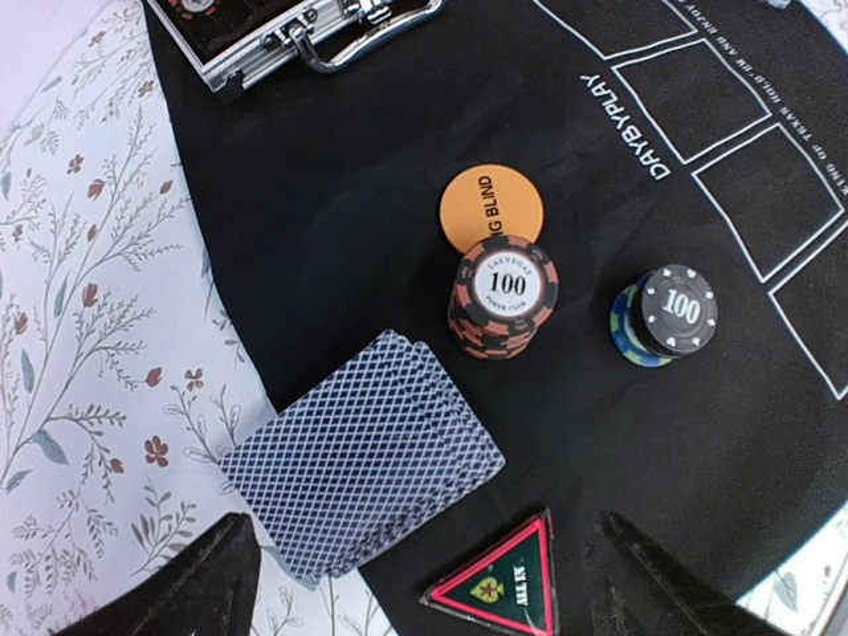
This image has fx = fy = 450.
I want to touch the orange disc. How should I move, in my own frame?
(a) right by 2.9 cm, up by 4.6 cm and forward by 14.8 cm
(b) left by 2.9 cm, down by 4.6 cm and forward by 14.8 cm
(c) right by 2.9 cm, down by 4.6 cm and forward by 14.8 cm
(d) left by 2.9 cm, up by 4.6 cm and forward by 14.8 cm
Answer:
(a) right by 2.9 cm, up by 4.6 cm and forward by 14.8 cm
fingertips to the card deck, forward component along the tool axis only?
(a) 6.5 cm
(b) 3.1 cm
Answer:
(a) 6.5 cm
Where is the card deck left-right relative to the gripper fingers, and how far?
(a) left by 2.4 cm
(b) right by 2.4 cm
Answer:
(a) left by 2.4 cm
